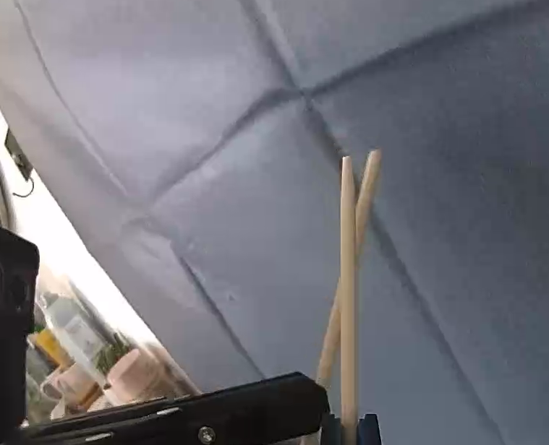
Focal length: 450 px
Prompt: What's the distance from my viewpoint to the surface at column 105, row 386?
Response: 0.578 m

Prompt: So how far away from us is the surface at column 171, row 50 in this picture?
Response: 0.221 m

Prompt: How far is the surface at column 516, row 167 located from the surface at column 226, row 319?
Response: 0.266 m

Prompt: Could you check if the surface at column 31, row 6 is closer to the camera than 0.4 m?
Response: yes

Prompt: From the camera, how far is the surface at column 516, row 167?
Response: 0.141 m

